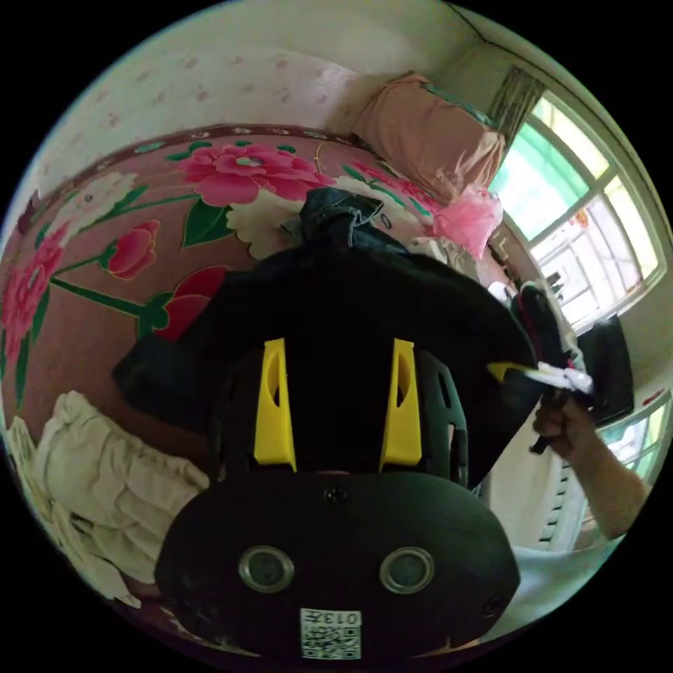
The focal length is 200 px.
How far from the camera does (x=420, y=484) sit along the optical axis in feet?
0.153

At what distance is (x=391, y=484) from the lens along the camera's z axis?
0.047 m
